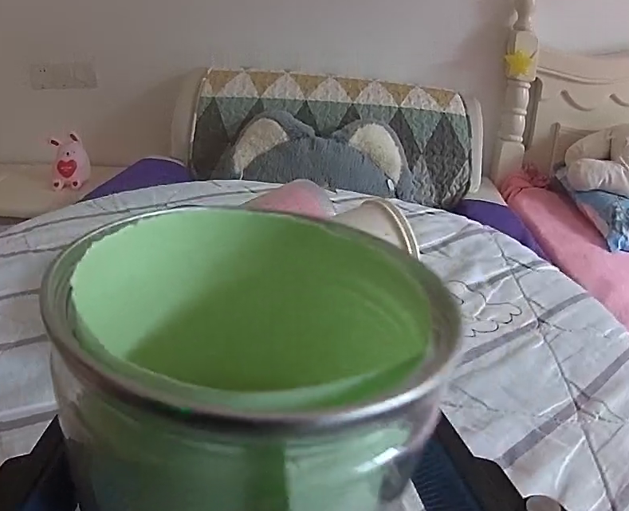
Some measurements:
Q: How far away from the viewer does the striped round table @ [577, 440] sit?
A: 22.0 cm
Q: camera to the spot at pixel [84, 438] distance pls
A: 6.5 cm
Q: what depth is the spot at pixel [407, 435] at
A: 7.0 cm
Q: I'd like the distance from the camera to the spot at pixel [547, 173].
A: 125.7 cm
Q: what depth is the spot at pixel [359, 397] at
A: 6.2 cm
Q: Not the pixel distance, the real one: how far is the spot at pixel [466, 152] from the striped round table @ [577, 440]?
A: 98.8 cm
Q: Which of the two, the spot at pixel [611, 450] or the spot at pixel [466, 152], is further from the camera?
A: the spot at pixel [466, 152]
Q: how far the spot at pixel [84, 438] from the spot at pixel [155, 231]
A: 4.5 cm
